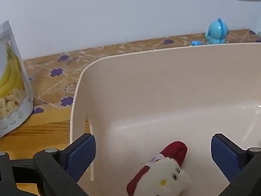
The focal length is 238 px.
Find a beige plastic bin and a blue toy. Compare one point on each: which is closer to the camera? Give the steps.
Beige plastic bin: pixel (218, 63), depth ~ 32.5 cm
Blue toy: pixel (217, 32), depth ~ 50.6 cm
Comparison: 32.5 < 50.6
Closer: beige plastic bin
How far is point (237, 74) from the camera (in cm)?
34.0
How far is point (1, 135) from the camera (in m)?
0.326
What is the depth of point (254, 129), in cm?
33.9
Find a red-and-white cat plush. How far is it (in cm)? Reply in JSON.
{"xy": [159, 178], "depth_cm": 23.0}
